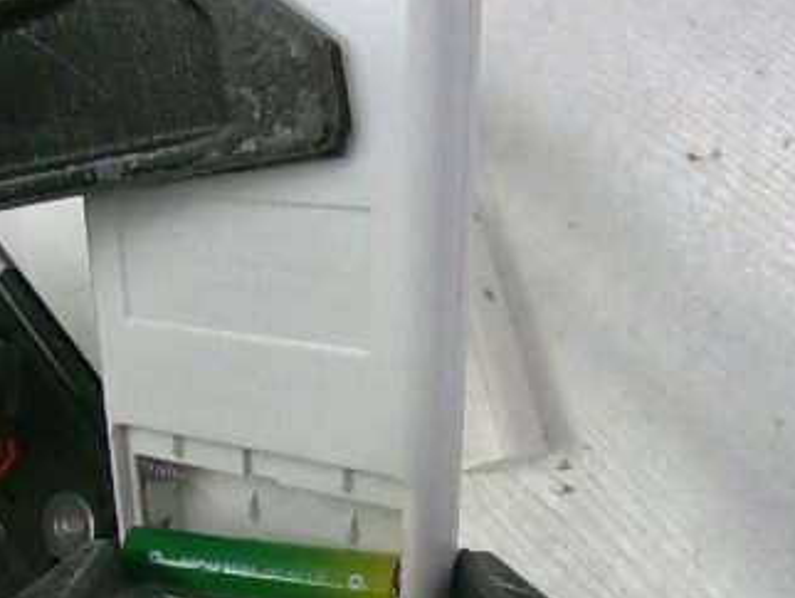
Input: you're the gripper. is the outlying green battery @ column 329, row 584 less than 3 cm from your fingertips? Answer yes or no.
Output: Yes.
